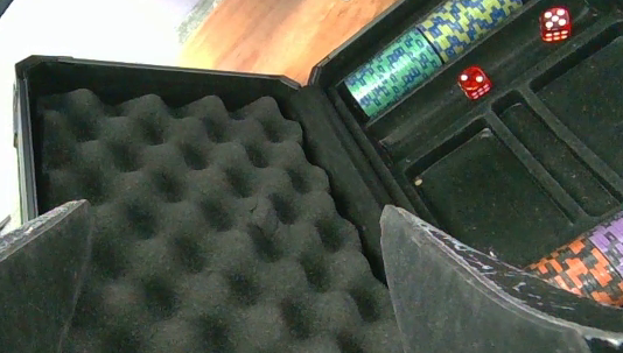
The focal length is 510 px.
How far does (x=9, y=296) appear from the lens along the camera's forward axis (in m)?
0.095

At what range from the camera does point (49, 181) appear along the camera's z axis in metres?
0.265

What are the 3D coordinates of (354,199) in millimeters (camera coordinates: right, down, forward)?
(28, 16, 349)

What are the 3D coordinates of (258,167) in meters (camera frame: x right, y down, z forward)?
(-0.038, -0.007, 0.357)

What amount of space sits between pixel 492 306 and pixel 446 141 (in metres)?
0.300

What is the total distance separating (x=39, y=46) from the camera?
55.4cm

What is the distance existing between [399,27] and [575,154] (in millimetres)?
159

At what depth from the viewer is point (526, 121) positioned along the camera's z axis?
36.4 cm

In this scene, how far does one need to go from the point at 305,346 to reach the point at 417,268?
0.165 metres

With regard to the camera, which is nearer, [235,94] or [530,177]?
[530,177]

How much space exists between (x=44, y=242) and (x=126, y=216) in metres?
0.173

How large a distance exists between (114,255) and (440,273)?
0.202 m

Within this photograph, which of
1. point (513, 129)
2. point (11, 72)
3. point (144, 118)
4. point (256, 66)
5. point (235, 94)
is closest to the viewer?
point (144, 118)

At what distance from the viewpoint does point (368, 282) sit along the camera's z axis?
318mm

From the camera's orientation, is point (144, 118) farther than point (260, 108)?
No

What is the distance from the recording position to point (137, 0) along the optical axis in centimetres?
58.2

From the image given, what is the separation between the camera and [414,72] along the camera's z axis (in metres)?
0.389

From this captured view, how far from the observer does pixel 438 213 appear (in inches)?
14.63

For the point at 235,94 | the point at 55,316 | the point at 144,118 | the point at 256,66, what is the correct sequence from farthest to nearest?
the point at 256,66 > the point at 235,94 > the point at 144,118 > the point at 55,316

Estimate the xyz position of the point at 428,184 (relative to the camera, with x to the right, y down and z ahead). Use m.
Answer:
(0.085, 0.006, 0.382)

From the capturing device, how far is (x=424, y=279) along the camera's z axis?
116mm

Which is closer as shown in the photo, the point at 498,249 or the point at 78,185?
the point at 78,185

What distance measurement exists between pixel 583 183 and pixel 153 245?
266mm
